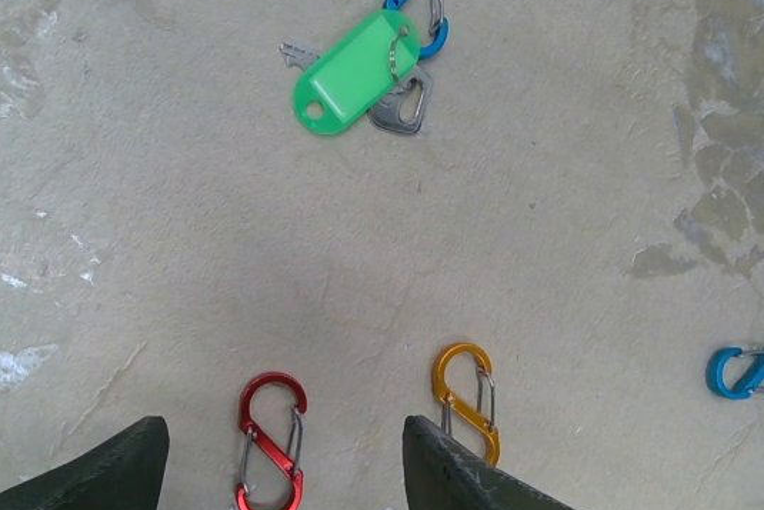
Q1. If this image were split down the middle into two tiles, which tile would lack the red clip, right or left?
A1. right

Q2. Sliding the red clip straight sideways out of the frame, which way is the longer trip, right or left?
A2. right

